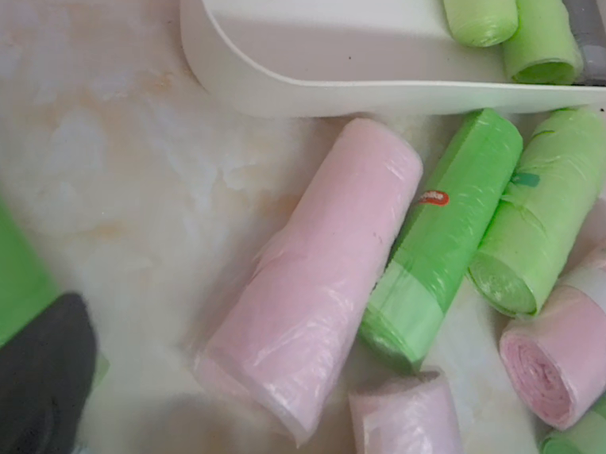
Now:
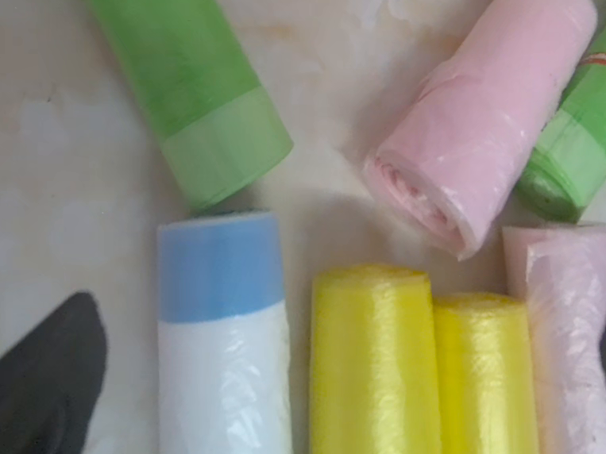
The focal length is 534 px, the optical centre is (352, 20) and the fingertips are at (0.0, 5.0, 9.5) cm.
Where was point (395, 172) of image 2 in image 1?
[224, 368]
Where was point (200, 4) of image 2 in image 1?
out of view
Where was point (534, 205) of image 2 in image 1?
[380, 359]
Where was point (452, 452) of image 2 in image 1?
out of view
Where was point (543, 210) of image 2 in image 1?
[389, 364]
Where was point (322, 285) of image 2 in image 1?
out of view
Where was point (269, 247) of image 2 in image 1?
out of view
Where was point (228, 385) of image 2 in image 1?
out of view
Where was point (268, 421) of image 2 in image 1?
out of view
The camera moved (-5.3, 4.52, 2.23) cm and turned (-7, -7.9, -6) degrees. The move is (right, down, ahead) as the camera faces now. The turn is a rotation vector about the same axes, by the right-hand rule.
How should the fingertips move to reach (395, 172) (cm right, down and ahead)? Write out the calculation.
In image 1: (224, 368)
Lens distortion: small
Corrected for the turn = (224, 368) rotated by (7, 7.9, 6) degrees = (277, 264)
Shift in x = 277 - 395 = -118 px
Pixels from centre = 277 - 352 = -75 px
Depth = (focal length · move right - pixels from centre · move ahead) / shift = (534 · (-5.3) - (-75) · 2.23) / (-118) = (-2830.2 - (-167.25)) / (-118) = -2662.95 / (-118) = 22.6 cm
Right of the camera ≈ 1.9 cm
Down from the camera ≈ 6.0 cm
Offset = (right, down, depth) - fingertips = (1.9, 6.0, 22.6) - (0.0, 5.0, 9.5) = (1.9, 1.0, 13.1) cm
Would closing now pinch that exact spot? no
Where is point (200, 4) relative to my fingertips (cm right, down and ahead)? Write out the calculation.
In image 1: out of view, so can't triangulate
Depth ≈ 20.2 cm
Right of the camera = (x - centre x) · depth / focal length = (200 - 352) · 20.2 / 534 = -5.7 cm
Down from the camera = (y - centre y) · depth / focal length = (4 - 20) · 20.2 / 534 = -0.6 cm
Offset = (right, down, depth) - fingertips = (-5.7, -0.6, 20.2) - (0.0, 5.0, 9.5) = (-5.7, -5.6, 10.7) cm
Would closing now pinch that exact spot? no
